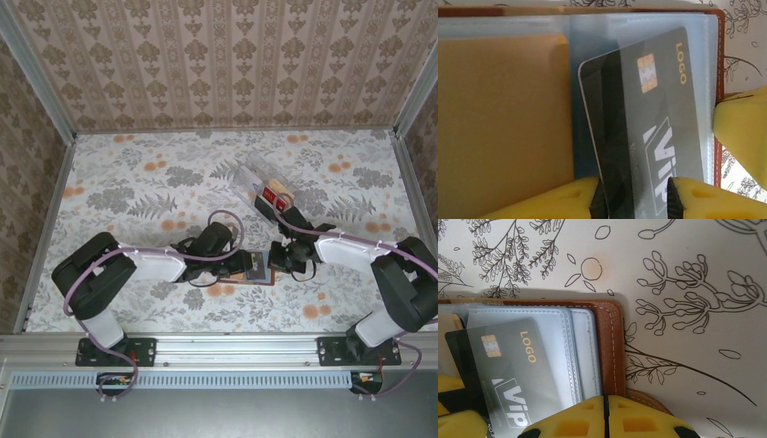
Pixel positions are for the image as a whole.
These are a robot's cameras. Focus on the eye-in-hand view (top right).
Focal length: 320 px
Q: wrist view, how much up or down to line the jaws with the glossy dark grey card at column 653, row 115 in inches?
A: Up: 0.6 inches.
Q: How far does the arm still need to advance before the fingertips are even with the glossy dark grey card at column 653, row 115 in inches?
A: Approx. 0.7 inches.
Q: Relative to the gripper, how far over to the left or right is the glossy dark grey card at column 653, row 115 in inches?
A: Right: 0.2 inches.
